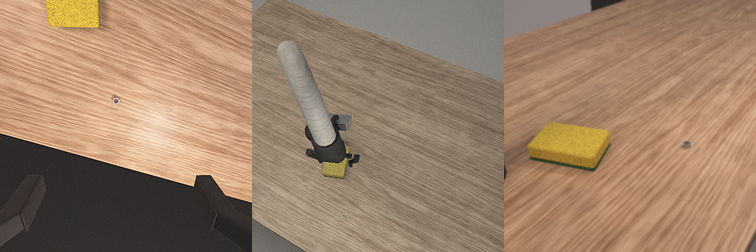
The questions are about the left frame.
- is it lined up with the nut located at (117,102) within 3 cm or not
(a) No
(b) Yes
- (a)
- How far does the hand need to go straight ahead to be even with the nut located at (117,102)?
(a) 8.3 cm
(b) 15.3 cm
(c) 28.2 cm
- (c)
